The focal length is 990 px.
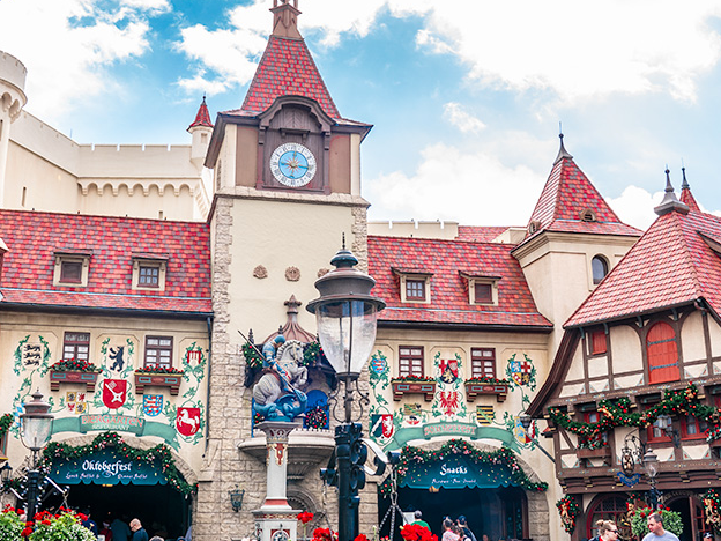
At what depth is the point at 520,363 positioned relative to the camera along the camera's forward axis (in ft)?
100

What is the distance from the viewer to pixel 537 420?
2977 cm

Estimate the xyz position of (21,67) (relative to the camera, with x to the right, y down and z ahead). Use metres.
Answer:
(-13.96, -8.34, 40.07)

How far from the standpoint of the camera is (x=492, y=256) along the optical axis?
3332 centimetres

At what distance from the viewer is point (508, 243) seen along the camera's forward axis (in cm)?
3548

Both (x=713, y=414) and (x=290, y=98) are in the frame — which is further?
(x=290, y=98)

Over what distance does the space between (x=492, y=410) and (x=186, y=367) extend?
9.06m

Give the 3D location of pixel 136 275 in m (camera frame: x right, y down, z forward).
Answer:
(-6.62, 0.14, 29.27)

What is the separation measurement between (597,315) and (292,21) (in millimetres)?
14531

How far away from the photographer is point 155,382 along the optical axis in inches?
1082

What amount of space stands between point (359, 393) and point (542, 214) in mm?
9244

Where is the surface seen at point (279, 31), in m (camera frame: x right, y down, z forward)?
(-2.78, -8.12, 33.10)

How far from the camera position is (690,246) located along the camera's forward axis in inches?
1074

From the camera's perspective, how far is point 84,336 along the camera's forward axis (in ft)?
91.0

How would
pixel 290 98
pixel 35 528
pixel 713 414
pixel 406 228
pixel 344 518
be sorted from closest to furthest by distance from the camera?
pixel 344 518, pixel 35 528, pixel 713 414, pixel 290 98, pixel 406 228

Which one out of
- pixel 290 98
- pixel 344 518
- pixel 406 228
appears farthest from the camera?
pixel 406 228

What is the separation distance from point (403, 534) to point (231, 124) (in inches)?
949

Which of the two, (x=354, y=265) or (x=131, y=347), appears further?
(x=131, y=347)

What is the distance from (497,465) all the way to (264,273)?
8757 millimetres

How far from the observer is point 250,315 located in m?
28.5

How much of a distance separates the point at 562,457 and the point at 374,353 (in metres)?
6.04

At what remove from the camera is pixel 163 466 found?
87.9 feet
